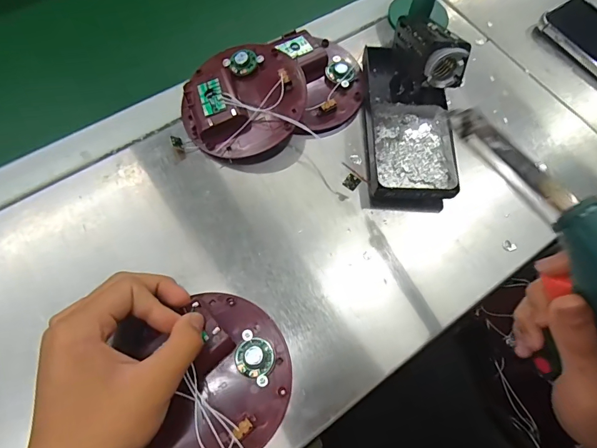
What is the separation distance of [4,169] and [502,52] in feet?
1.723

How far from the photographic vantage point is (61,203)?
34.2 centimetres

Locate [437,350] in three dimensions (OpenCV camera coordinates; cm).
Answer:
(19.3, 17.5, 54.1)

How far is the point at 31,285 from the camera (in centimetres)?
31.3

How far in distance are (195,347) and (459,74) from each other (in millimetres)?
275

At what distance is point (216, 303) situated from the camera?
1.012 feet

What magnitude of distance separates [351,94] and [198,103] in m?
0.153

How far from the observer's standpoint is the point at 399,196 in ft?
1.135

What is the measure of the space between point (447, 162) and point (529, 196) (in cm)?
13.4

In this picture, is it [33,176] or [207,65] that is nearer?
[33,176]

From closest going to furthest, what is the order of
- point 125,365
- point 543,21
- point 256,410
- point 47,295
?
point 125,365 < point 256,410 < point 47,295 < point 543,21

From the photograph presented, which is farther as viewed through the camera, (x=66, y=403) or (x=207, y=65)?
(x=207, y=65)

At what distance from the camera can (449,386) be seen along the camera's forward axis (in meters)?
0.526

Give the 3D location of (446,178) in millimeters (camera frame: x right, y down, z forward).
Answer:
(134, -42, 355)

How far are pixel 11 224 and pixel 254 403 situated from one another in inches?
9.95

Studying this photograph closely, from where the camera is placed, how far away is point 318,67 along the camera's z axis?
1.327 feet

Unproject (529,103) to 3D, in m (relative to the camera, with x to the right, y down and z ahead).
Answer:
(0.257, -0.134, 0.434)

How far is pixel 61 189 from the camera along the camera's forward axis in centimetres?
34.8

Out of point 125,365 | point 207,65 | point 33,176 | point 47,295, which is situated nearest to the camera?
point 125,365

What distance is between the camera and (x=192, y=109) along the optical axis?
14.30 inches

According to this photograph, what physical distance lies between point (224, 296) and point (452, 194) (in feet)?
0.706

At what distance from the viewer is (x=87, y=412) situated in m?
0.212

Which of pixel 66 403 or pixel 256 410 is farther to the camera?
pixel 256 410
